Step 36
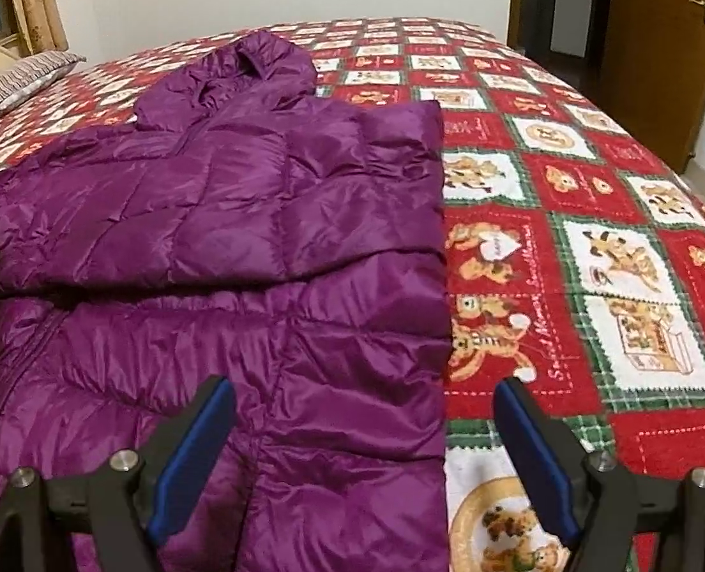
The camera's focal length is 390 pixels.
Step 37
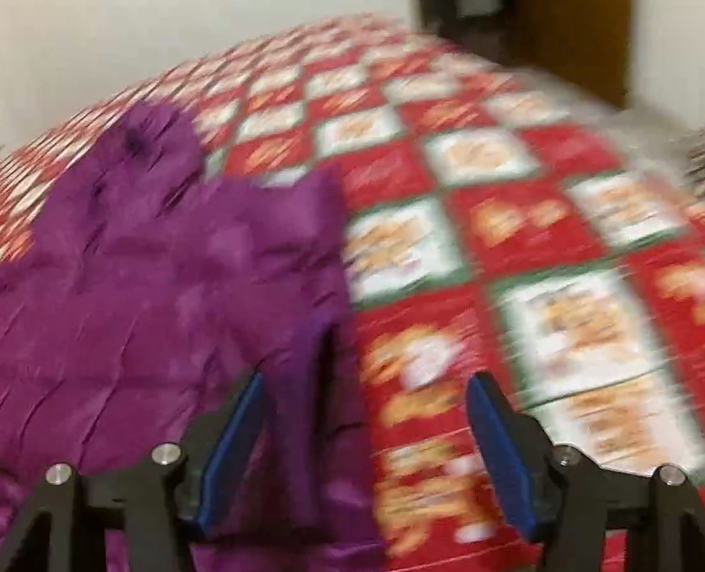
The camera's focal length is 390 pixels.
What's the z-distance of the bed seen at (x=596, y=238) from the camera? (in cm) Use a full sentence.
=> Looking through the camera, the bed seen at (x=596, y=238) is about 22.8 centimetres away.
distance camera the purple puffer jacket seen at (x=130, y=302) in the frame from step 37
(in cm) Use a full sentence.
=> In camera coordinates, the purple puffer jacket seen at (x=130, y=302) in the frame from step 37 has a depth of 23.5 centimetres.
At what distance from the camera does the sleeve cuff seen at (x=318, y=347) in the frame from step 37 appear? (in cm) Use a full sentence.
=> The camera's distance to the sleeve cuff seen at (x=318, y=347) in the frame from step 37 comes out to 18.0 centimetres.
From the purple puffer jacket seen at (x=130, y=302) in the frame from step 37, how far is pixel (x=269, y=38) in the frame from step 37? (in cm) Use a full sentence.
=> The distance from the purple puffer jacket seen at (x=130, y=302) in the frame from step 37 to pixel (x=269, y=38) in the frame from step 37 is 106.0 centimetres.
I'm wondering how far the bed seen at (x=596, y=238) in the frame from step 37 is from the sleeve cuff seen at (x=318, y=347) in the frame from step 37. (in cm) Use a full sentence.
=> A string stretched from the sleeve cuff seen at (x=318, y=347) in the frame from step 37 to the bed seen at (x=596, y=238) in the frame from step 37 would measure 19.7 centimetres.
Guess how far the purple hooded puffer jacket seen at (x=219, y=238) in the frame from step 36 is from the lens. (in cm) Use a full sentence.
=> Along the camera's viewing axis, the purple hooded puffer jacket seen at (x=219, y=238) in the frame from step 36 is 19.4 centimetres out.
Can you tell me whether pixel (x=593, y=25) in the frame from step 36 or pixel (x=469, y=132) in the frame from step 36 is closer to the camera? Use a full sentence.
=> Weighing pixel (x=593, y=25) in the frame from step 36 against pixel (x=469, y=132) in the frame from step 36 for camera distance, the nearer is pixel (x=469, y=132) in the frame from step 36.
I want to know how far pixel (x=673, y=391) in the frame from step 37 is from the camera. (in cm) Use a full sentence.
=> The range from the camera to pixel (x=673, y=391) in the frame from step 37 is 14.6 centimetres.
